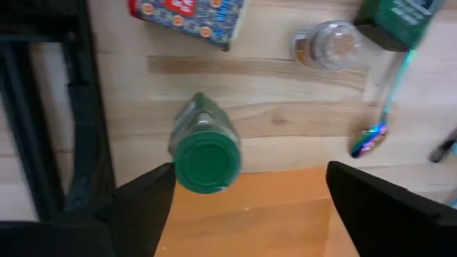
- Suppose the frame were flipped horizontally; would the black frame rail located at [32, 107] then be leftward of the green-lidded jar located at [205, 160]?
- no
- From the camera's view, does putting your hand on the left side of the black frame rail located at [32, 107] and pushing move the black frame rail located at [32, 107] toward the red-and-blue packet located at [189, 18]?
- yes
- In top-left-origin pixel coordinates, is the y of the green-lidded jar located at [205, 160] minus the y of the black frame rail located at [32, 107] negative or positive?
- positive
